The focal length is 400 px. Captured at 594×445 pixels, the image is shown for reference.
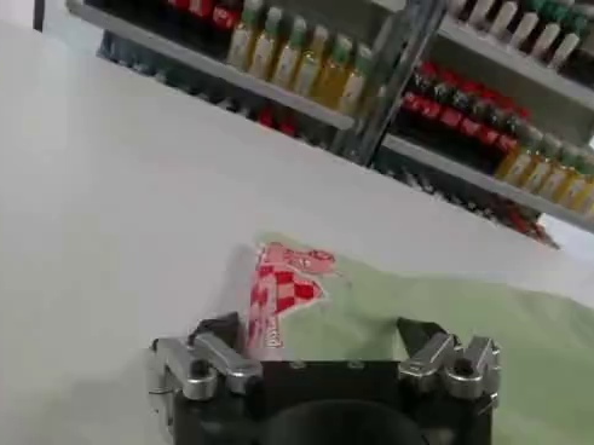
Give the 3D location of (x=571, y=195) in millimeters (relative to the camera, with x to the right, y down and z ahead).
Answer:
(956, -95, 1386)

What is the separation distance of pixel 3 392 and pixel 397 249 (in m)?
0.328

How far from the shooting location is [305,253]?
0.312m

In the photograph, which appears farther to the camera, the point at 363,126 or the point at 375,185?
the point at 363,126

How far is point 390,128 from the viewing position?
4.222 ft

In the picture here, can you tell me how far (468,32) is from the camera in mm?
1157

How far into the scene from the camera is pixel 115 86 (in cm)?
47.4

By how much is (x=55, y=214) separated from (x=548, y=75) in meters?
1.399

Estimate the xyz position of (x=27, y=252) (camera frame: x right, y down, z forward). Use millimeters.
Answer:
(-145, 16, 212)

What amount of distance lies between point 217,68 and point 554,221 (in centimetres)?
172.3

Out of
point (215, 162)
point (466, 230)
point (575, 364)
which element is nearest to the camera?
point (575, 364)

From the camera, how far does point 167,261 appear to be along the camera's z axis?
250mm

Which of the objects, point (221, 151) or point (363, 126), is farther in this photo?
point (363, 126)

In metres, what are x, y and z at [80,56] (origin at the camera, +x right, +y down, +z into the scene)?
(-0.282, -0.216, 0.517)

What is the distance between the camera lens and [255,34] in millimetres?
1172

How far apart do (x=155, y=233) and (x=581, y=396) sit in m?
0.329

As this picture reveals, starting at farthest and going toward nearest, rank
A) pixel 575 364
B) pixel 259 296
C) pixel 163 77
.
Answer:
pixel 163 77
pixel 575 364
pixel 259 296

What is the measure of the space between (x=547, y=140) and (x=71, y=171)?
1.443 m

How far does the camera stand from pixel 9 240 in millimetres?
214

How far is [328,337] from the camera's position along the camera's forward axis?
0.770 ft

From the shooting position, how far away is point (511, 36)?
3.952ft

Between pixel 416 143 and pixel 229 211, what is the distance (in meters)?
1.077
